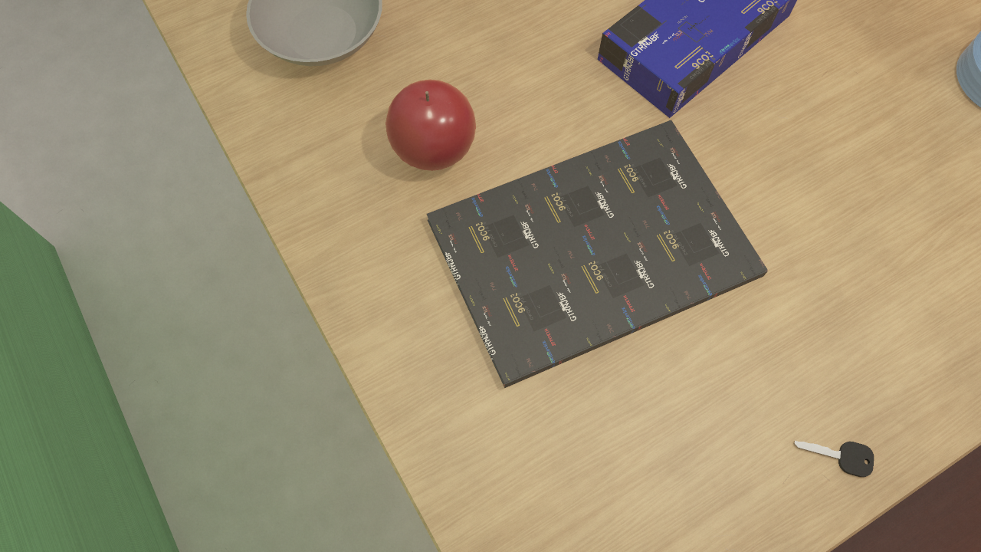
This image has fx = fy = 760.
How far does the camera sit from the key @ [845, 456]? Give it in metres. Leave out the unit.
0.568
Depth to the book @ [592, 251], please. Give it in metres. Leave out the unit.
0.627
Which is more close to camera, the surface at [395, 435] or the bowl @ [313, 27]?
surface at [395, 435]
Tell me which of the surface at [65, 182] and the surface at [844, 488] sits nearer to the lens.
surface at [844, 488]
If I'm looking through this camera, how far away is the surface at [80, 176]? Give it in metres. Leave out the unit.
1.393
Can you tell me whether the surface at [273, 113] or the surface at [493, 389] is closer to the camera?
surface at [493, 389]
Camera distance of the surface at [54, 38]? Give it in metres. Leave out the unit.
1.521
